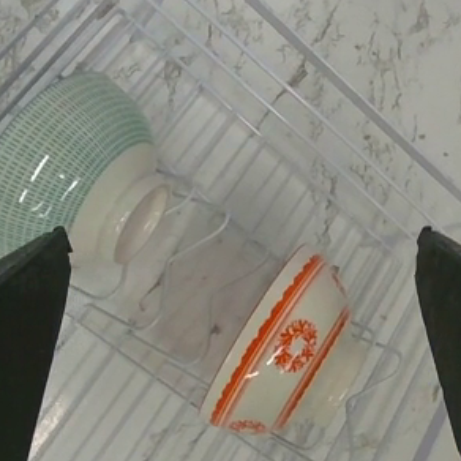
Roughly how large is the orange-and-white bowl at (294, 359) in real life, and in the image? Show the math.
True size ~ 9.0 cm
Edges: (252, 433), (341, 284)
Size in the image = sqrt((341 - 252)**2 + (433 - 284)**2) = 174 px
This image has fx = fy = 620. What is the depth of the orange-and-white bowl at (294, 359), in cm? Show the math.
Distance from the camera = focal length * true size / size in the image = 620 * 9.0 / 174 = 32.1 cm
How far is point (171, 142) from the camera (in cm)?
42.7
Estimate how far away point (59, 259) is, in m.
0.144
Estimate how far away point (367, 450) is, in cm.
44.9
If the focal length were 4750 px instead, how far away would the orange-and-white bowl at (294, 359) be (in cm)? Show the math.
Distance from the camera = focal length * true size / size in the image = 4750 * 9.0 / 174 = 245.7 cm
